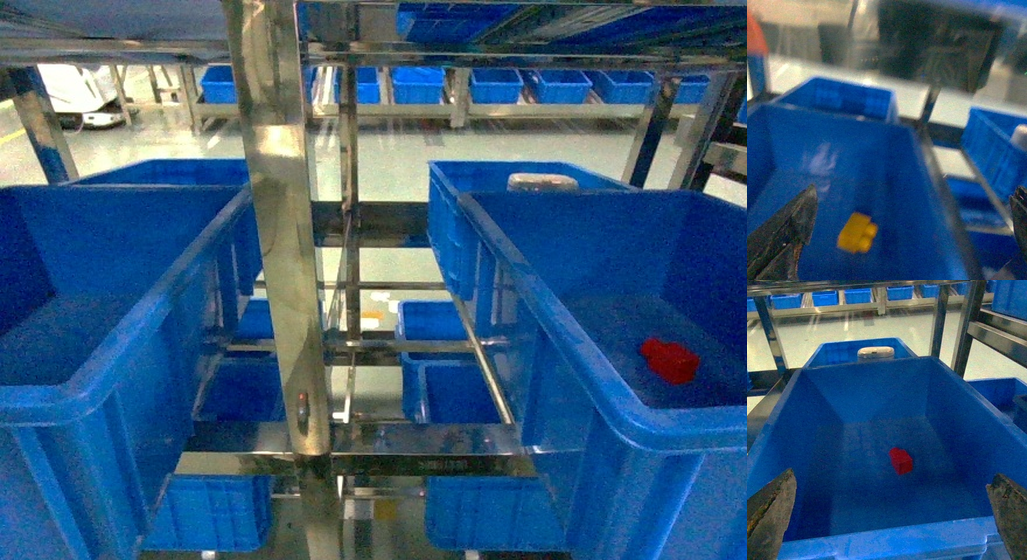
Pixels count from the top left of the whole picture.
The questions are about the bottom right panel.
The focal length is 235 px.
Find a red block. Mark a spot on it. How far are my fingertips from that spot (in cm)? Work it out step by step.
Where the fingertips would meet: pixel (892, 477), depth ≈ 10.1 cm
Red block: pixel (901, 460), depth ≈ 47.7 cm
Forward = object depth - fingertip depth = 47.7 - 10.1 = 37.6 cm
Right of the fingertips ≈ 5.2 cm
Down from the fingertips ≈ 5.0 cm
Distance = sqrt(forward^2 + right^2 + down^2) = sqrt(37.6^2 + 5.2^2 + 5.0^2) = 38.3 cm
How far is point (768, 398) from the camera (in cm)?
82.4
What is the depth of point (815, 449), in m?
0.572
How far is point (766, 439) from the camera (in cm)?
32.5
